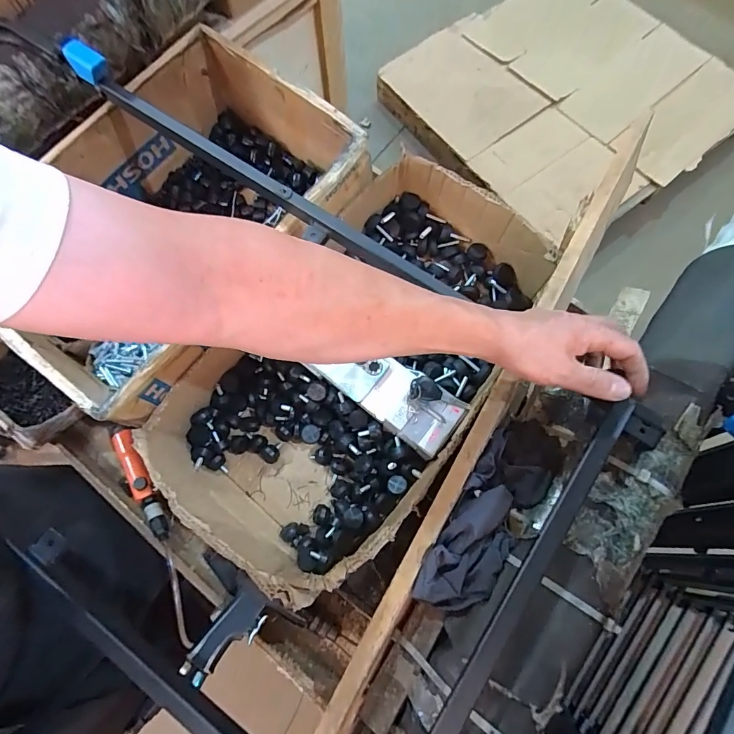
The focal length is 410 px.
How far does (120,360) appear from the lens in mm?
599

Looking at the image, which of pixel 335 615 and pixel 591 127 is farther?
pixel 591 127

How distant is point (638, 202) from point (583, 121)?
12.92 inches

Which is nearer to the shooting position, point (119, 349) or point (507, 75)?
point (119, 349)

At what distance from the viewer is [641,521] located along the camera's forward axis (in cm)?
42.6

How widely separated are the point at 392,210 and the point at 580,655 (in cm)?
63.2

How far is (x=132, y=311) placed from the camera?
24.1cm

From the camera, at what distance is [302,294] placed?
0.31 m

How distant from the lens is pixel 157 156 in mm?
710

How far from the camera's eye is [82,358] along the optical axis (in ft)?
2.01

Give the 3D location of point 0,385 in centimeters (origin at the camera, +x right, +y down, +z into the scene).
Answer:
(-57.5, 2.9, 64.5)

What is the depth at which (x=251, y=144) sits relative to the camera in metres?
0.74

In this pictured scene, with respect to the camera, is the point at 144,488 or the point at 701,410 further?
the point at 144,488

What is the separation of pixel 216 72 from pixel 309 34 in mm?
574

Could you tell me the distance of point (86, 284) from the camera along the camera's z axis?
222 mm

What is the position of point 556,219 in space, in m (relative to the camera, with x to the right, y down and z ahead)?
(0.625, -0.486, 1.355)

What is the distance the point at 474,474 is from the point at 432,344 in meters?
0.17

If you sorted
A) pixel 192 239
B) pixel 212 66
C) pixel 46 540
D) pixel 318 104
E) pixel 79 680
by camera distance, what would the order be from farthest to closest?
pixel 212 66 → pixel 318 104 → pixel 79 680 → pixel 46 540 → pixel 192 239

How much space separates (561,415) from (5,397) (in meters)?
0.81

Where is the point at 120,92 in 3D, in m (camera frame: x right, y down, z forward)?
(-0.331, -0.368, 0.552)

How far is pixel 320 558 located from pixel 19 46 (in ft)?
2.80

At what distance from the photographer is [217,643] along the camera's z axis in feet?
1.81

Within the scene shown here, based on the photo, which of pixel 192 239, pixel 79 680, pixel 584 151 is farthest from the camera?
pixel 584 151
